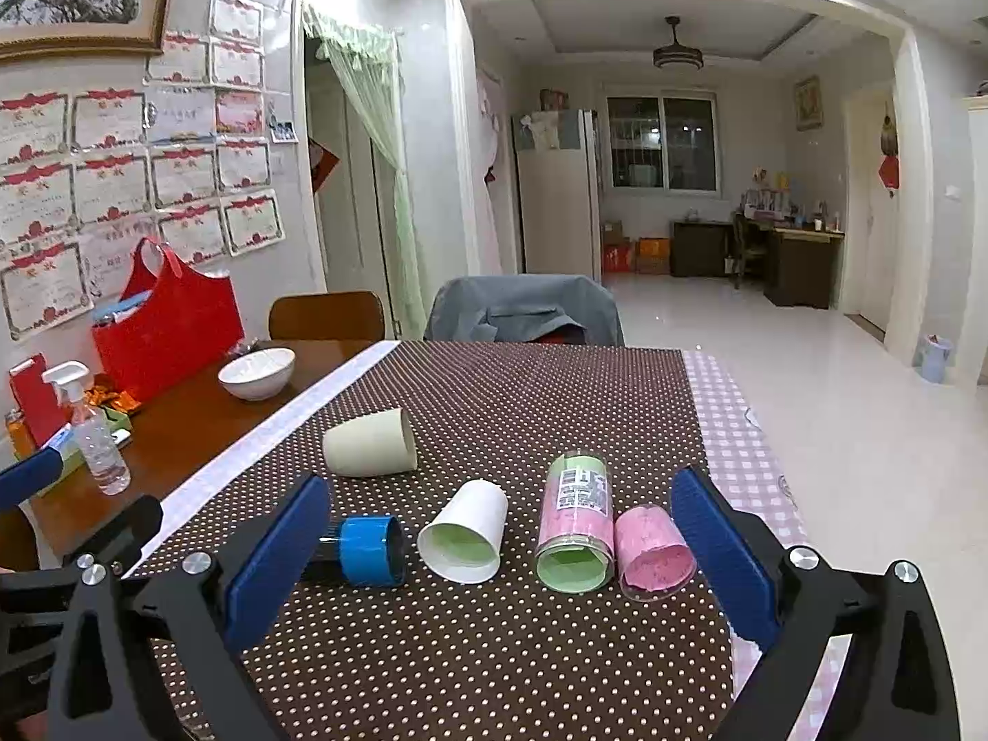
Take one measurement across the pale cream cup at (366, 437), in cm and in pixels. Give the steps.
Real span ~ 7.7 cm
Edge pixels: (362, 415), (374, 477)
Apparent span = sqrt((374 - 362)**2 + (477 - 415)**2) = 63 px
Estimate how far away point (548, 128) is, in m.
3.584
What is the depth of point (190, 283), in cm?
86.3
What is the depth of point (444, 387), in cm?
72.5
